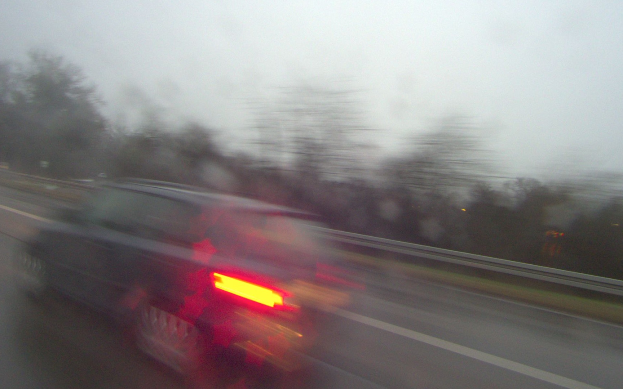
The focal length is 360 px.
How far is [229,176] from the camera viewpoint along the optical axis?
79.3ft

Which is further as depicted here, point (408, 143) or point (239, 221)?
point (408, 143)

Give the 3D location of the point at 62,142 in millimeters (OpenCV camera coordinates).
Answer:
(-44794, -9030, 65358)

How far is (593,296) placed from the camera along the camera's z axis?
13649 mm

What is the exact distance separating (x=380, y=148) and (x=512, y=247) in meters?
8.29

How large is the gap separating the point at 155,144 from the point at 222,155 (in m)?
6.93

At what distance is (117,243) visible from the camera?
135 inches

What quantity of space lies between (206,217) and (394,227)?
607 inches

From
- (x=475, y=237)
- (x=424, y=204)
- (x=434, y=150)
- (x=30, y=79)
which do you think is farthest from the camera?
(x=30, y=79)

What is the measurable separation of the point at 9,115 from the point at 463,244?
58.6 m

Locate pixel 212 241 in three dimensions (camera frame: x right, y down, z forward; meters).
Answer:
(-0.88, 0.40, 3.17)

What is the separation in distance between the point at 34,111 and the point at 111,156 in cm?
2878

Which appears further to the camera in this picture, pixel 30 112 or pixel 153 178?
pixel 30 112

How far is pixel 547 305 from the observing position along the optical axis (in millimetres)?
7381

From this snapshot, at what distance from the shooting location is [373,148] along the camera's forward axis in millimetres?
20043

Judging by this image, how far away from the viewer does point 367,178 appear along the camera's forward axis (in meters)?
19.9

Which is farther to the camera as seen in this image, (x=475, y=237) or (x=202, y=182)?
(x=202, y=182)

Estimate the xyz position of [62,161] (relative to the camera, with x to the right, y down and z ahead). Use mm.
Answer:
(-45402, -5855, 66364)

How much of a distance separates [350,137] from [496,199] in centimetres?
786

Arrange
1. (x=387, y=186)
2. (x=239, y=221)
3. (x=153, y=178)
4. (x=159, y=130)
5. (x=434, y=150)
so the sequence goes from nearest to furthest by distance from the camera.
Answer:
(x=239, y=221), (x=387, y=186), (x=434, y=150), (x=159, y=130), (x=153, y=178)

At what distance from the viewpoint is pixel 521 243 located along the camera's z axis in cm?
1516

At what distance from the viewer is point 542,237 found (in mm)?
15232

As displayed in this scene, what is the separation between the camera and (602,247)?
14329mm
